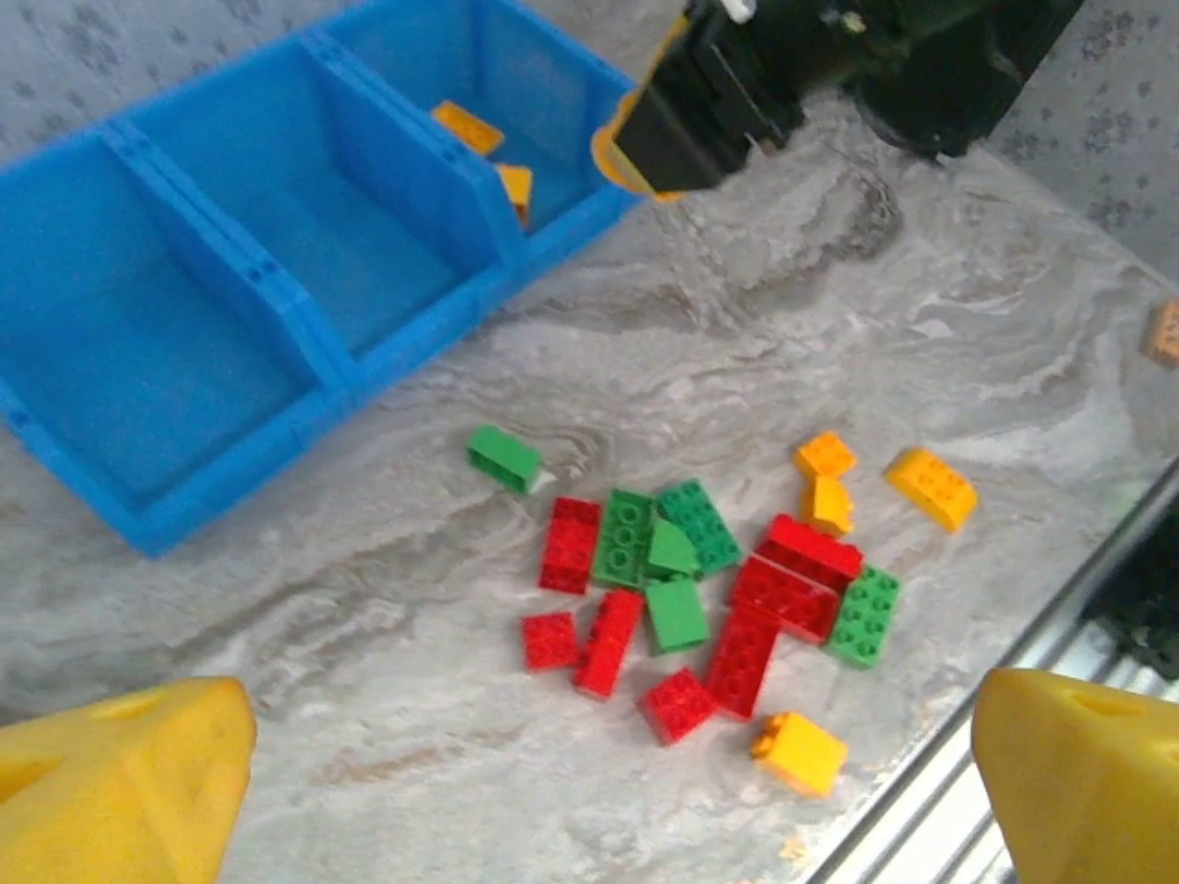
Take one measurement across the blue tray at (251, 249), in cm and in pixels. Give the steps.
Actual size ~ 24.9 cm
Edge pixels: (192, 83), (405, 372)
Size in pixels = sqrt((405 - 192)**2 + (372 - 83)**2) = 359 px
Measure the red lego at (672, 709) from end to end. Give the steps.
Actual size ~ 3.7 cm
Edge pixels: (651, 726), (702, 687)
Size in pixels = sqrt((702 - 651)**2 + (726 - 687)**2) = 64 px
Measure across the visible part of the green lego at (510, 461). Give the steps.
Actual size ~ 5.1 cm
Edge pixels: (470, 438), (535, 476)
Size in pixels = sqrt((535 - 470)**2 + (476 - 438)**2) = 75 px
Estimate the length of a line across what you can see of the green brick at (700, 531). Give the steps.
Actual size ~ 6.2 cm
Edge pixels: (675, 488), (723, 568)
Size in pixels = sqrt((723 - 675)**2 + (568 - 488)**2) = 93 px
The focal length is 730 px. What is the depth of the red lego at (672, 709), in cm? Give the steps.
Depth = focal length * actual size / size in pixels = 730 * 3.7 / 64 = 42.2 cm
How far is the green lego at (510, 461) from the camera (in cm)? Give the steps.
Depth = focal length * actual size / size in pixels = 730 * 5.1 / 75 = 49.6 cm
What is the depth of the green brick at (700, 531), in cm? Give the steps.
Depth = focal length * actual size / size in pixels = 730 * 6.2 / 93 = 48.7 cm
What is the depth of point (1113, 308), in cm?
64.3
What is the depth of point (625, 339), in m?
0.572
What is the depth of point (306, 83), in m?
0.548
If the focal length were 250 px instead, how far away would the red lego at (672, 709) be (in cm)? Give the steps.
Depth = focal length * actual size / size in pixels = 250 * 3.7 / 64 = 14.5 cm
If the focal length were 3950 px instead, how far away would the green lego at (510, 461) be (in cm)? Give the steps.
Depth = focal length * actual size / size in pixels = 3950 * 5.1 / 75 = 268.6 cm
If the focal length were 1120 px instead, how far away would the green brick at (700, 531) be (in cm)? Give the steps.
Depth = focal length * actual size / size in pixels = 1120 * 6.2 / 93 = 74.7 cm
